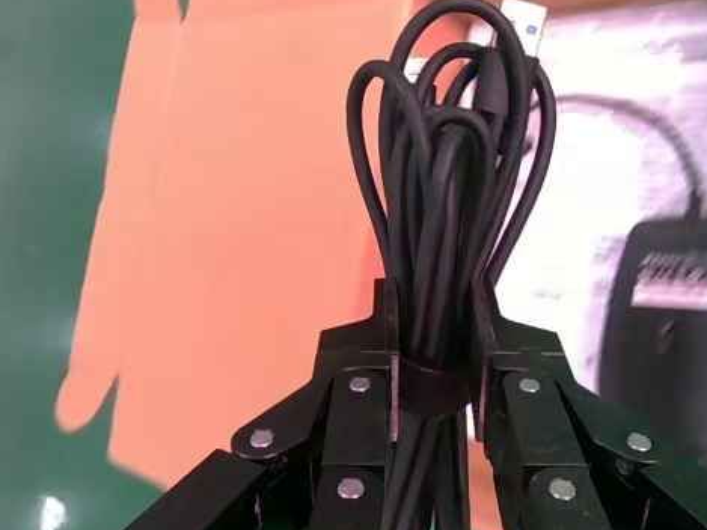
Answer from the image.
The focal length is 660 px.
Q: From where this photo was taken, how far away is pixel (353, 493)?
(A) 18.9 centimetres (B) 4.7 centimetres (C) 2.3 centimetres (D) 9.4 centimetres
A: (D)
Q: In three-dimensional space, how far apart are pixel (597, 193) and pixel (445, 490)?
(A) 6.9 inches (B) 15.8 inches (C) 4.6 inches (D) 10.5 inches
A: (A)
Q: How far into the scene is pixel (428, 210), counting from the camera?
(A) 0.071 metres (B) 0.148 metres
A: (B)
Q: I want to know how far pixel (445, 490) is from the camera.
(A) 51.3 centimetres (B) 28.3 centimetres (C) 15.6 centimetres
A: (C)
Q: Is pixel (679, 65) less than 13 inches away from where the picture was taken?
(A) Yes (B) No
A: (A)
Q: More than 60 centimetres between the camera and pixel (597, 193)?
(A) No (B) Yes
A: (A)
